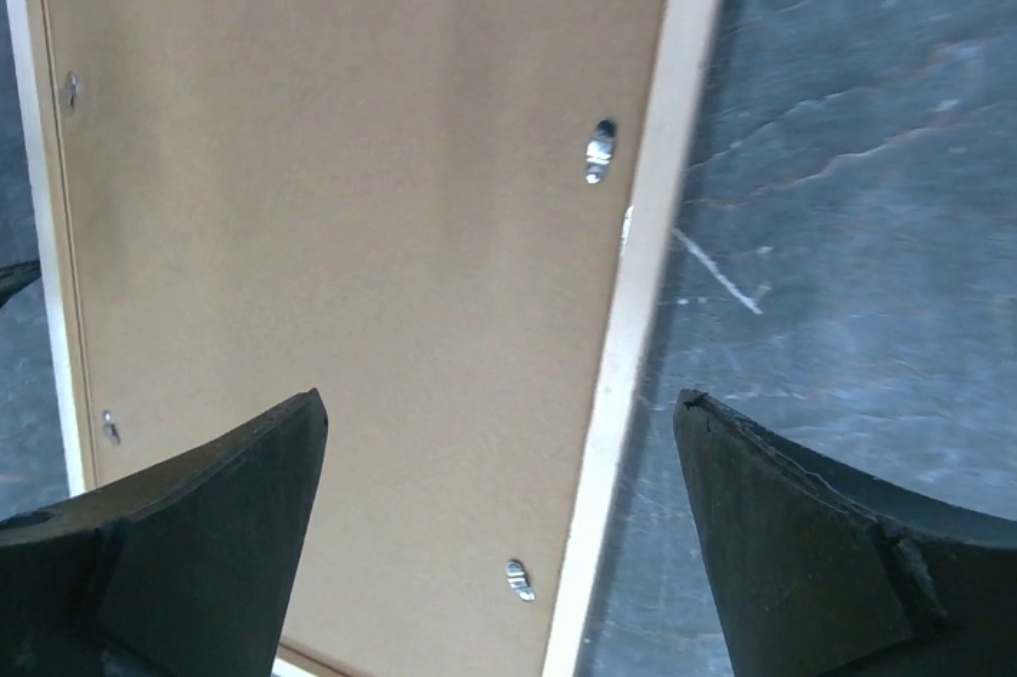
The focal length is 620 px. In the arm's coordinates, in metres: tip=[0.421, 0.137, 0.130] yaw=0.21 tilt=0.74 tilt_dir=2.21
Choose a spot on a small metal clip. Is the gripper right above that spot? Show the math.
Small metal clip: pixel (599, 153)
Going straight down, the gripper lands at: (600, 316)
Error right in the image ≈ -0.002 m
Error up in the image ≈ 0.065 m
Image right, in the arm's axes = (cos(yaw), sin(yaw)) = (cos(0.21), sin(0.21)) = (0.978, 0.208)
Image up, in the arm's axes = (-sin(yaw), cos(yaw)) = (-0.208, 0.978)
Move = error right × image right + error up × image up = -0.002 × (0.978, 0.208) + 0.065 × (-0.208, 0.978) = (-0.015, 0.063) m
Goal = tip + move = (0.421, 0.137) + (-0.015, 0.063) = (0.406, 0.200) m
Distance to move = √((-0.015)² + 0.063²) = 0.065 m
Lined up (within 0.02 m)? 0.065 ≥ 0.02, so no
